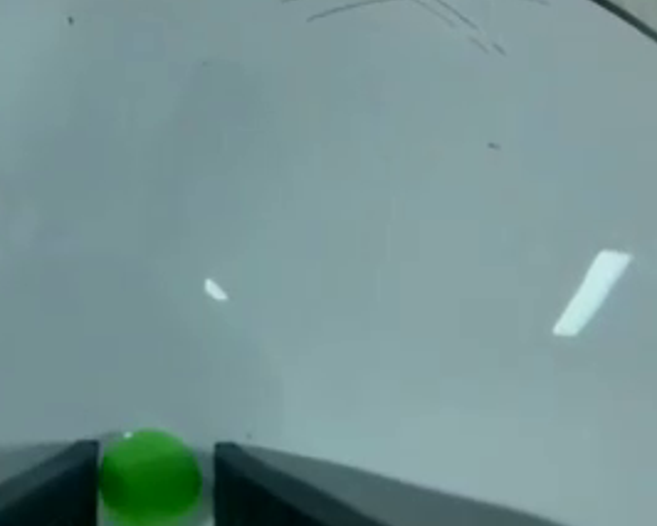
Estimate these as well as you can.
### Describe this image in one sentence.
A round green object sits between two dark gripper fingers over a shiny, pale grey surface with bright light reflections on it.

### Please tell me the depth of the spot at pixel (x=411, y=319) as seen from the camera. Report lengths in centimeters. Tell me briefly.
Roughly 14.5 centimetres.

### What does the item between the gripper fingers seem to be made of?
Probably plastic

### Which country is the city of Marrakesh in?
Marrakesh is in Morocco.

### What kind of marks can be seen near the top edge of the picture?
Thin dark streaks

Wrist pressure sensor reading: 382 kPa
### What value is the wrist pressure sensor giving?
The wrist pressure sensor reads 382 kPa.

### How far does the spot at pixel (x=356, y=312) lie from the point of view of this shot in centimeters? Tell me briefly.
It's 14.0 centimetres away.

